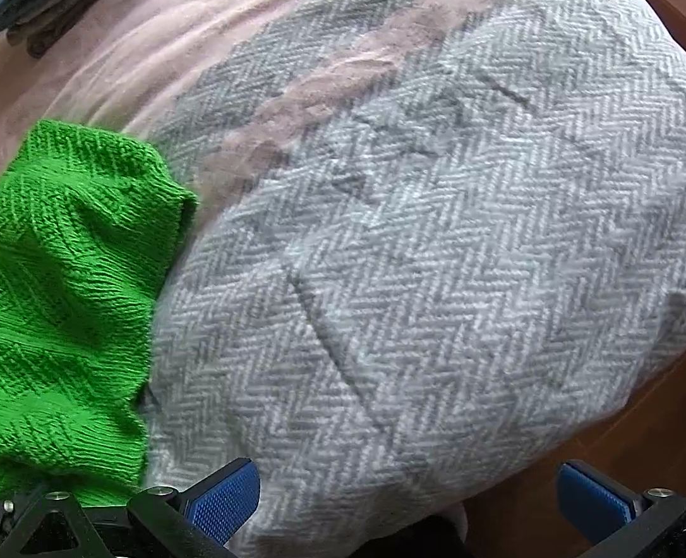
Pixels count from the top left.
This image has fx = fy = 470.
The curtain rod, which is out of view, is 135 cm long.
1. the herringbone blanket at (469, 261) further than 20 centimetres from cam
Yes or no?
yes
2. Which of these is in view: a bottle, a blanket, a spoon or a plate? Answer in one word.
Blanket
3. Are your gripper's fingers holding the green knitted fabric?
No, they aren't.
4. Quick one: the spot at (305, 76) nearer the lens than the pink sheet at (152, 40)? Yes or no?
yes
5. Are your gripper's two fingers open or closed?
Open, spread apart
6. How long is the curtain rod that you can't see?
The curtain rod is 135 cm long.
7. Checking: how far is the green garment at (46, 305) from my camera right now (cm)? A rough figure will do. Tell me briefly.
Depth: 32 centimetres.
